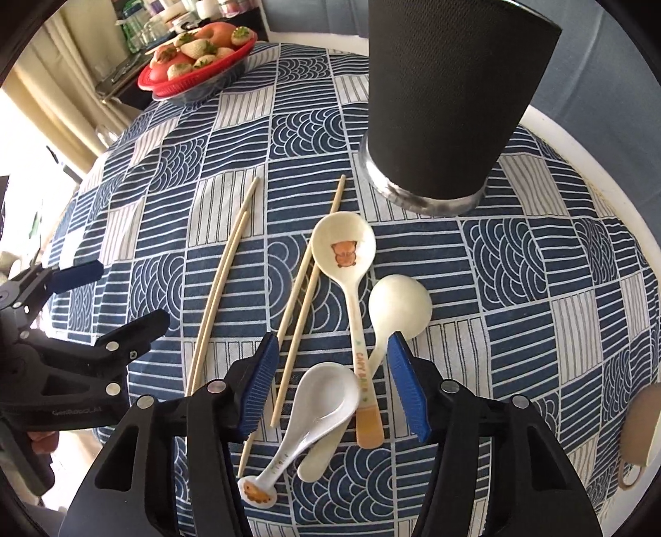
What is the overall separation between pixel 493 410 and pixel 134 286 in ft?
0.889

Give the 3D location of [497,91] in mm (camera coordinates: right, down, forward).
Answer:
(79, -87, 76)

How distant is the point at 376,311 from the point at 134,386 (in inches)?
8.52

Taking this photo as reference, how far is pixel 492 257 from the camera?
0.166 meters

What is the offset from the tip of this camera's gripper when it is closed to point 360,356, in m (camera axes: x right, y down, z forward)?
(0.017, 0.012, 0.015)

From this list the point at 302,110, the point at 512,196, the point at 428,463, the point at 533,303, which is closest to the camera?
the point at 428,463

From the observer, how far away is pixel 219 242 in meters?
0.190

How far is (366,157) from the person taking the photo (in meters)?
0.195

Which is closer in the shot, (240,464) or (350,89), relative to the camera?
(240,464)

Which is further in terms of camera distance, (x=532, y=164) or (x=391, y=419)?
(x=532, y=164)

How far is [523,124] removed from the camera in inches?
8.18

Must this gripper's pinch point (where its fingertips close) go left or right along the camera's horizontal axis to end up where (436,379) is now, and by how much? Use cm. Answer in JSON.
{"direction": "right", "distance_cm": 3.8}

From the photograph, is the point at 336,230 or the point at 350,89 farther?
the point at 350,89

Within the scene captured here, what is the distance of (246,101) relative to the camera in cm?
25.1

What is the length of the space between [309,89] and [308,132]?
0.293 feet

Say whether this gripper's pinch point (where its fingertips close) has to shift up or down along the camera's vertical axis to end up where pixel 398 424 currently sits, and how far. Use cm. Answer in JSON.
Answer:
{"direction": "down", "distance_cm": 6.0}

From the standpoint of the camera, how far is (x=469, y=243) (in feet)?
0.559

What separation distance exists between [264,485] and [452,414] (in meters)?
0.149

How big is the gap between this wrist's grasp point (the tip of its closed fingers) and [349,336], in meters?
0.033

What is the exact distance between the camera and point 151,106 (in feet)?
0.976

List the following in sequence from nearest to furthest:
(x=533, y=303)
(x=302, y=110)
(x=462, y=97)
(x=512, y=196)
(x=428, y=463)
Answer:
(x=462, y=97)
(x=428, y=463)
(x=533, y=303)
(x=512, y=196)
(x=302, y=110)

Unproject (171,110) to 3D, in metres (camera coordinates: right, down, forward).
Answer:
(-0.246, -0.254, 0.275)

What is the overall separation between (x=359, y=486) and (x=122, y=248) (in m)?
0.303

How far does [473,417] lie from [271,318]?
0.138 m

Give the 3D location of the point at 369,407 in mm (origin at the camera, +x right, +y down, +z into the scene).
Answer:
(23, 79, 136)

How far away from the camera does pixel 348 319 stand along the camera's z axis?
0.534ft

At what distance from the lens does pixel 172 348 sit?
167mm
